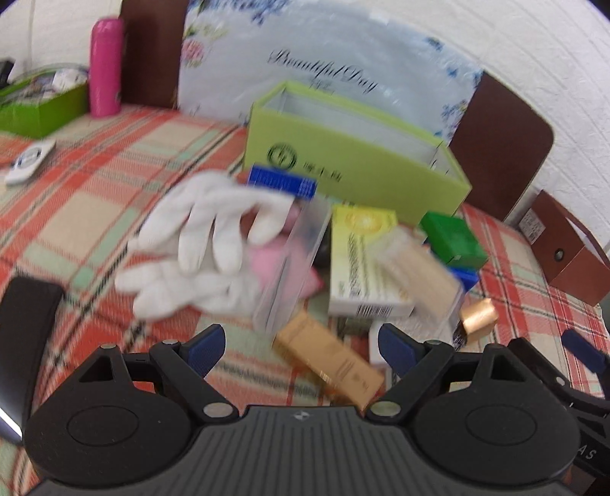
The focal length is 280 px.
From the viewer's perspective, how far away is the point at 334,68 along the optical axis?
36.5cm

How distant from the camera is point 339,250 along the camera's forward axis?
239 millimetres

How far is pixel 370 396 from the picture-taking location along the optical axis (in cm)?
17.4

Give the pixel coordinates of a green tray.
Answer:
(38, 107)

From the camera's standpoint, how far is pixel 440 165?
38.8cm

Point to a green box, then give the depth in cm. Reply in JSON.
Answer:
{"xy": [454, 237], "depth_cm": 24.7}

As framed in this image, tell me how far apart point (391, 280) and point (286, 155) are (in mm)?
194

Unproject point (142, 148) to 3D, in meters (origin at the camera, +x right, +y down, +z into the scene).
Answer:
(-0.220, -0.151, 0.329)

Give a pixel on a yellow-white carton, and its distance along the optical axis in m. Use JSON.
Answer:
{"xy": [362, 260], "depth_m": 0.232}

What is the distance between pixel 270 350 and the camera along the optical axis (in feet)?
0.67

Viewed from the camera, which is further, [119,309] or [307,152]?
[307,152]

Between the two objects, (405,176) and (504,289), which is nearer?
(405,176)

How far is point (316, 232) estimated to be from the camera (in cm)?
25.5

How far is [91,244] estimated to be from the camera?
216mm

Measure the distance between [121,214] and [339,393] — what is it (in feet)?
0.86

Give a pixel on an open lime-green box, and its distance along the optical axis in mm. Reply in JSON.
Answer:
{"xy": [355, 160], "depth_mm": 307}

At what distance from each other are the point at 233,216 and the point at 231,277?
0.185 ft

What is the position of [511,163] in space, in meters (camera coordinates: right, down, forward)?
(0.400, -0.179, 0.408)

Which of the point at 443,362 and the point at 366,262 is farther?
the point at 366,262

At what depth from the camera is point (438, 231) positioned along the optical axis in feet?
0.82

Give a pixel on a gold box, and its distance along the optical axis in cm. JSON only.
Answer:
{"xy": [328, 363], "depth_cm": 18.5}

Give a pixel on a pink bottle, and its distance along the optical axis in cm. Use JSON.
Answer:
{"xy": [105, 65], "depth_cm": 31.6}

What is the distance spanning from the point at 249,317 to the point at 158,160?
0.809 feet
